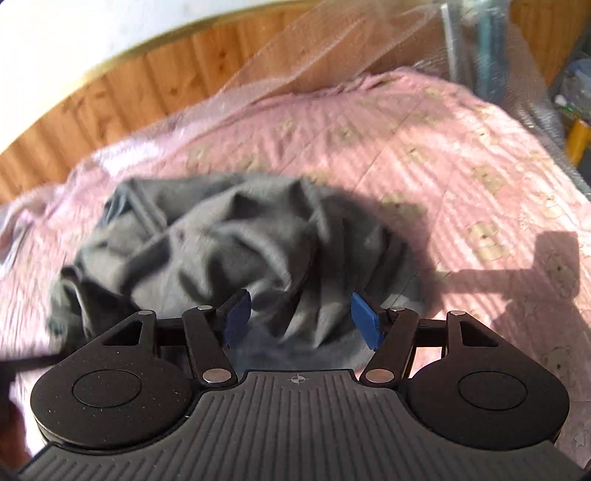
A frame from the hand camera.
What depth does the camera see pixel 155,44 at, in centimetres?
Approximately 34.7 centimetres.
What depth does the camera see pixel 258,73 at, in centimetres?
Approximately 45.9 centimetres.
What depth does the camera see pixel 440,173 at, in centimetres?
Approximately 36.0 centimetres.
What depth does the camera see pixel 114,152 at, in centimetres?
Approximately 44.1 centimetres.
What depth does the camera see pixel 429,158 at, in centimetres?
Approximately 38.2 centimetres.
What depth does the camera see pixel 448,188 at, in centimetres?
Approximately 34.0 centimetres.
